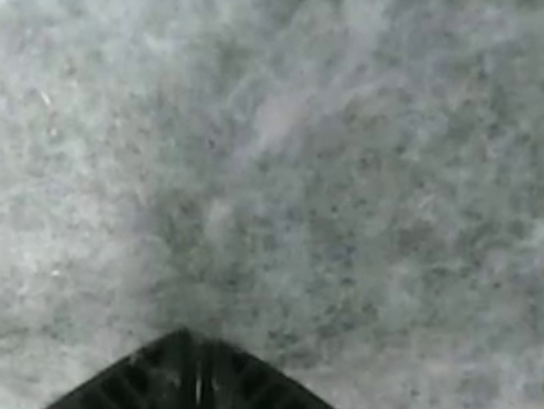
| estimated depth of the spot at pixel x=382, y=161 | 11 centimeters |
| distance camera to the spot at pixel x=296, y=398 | 10 centimeters |
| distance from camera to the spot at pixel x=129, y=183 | 11 centimeters |
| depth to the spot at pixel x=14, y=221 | 11 centimeters |
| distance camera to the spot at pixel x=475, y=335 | 12 centimeters |
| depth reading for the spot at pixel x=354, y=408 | 12 centimeters |
